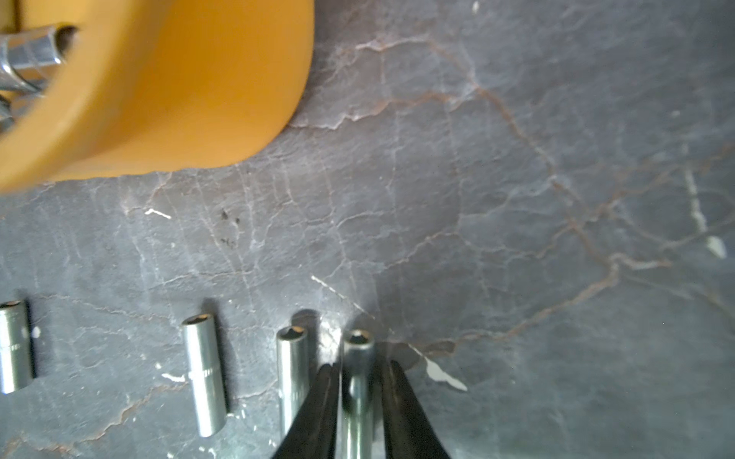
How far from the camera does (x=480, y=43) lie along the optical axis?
0.261 feet

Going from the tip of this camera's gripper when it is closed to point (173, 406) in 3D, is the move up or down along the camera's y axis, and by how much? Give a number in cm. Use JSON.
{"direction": "down", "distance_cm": 3.1}

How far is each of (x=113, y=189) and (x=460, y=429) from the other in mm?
177

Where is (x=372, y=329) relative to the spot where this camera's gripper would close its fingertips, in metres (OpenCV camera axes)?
(0.004, -0.015, 0.002)

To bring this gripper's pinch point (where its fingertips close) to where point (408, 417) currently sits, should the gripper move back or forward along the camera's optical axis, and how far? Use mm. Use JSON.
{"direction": "back", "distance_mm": 29}

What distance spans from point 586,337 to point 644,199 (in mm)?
42

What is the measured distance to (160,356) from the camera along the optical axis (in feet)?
0.411

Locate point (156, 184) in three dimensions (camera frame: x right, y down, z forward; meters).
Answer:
(-0.091, -0.019, 0.115)

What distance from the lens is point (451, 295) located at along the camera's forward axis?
3.52 inches

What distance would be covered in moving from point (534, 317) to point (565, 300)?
0.010 meters

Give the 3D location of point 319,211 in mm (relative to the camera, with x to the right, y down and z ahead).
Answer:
(-15, -6, 98)

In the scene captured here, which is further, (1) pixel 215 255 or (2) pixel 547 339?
(1) pixel 215 255

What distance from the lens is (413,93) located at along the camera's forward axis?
0.086m

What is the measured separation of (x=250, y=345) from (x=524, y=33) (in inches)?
5.69

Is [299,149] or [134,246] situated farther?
[134,246]

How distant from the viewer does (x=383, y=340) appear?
0.318 ft

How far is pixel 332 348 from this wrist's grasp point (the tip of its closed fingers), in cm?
1.5

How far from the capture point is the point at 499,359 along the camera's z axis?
0.288ft

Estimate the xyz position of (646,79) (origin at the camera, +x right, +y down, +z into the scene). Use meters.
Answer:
(0.079, -0.039, 0.071)

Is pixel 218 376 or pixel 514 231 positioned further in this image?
pixel 218 376

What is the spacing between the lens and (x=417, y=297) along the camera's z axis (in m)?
0.092

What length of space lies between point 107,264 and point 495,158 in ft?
0.585

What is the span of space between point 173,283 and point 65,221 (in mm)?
71

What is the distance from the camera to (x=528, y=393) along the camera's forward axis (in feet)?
0.285

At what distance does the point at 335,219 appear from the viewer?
0.096 metres
